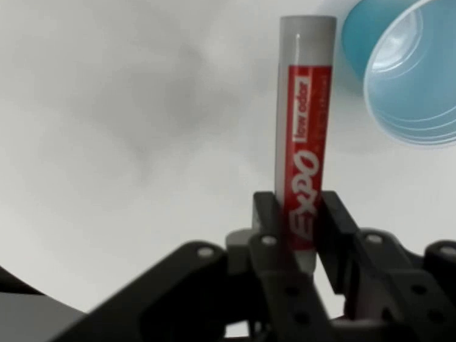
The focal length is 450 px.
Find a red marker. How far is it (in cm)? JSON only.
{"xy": [305, 104], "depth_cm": 14.4}
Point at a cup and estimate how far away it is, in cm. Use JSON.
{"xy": [453, 67], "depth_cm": 32.0}
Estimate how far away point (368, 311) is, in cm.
11.4
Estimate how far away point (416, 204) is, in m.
0.458
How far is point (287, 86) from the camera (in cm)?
14.5
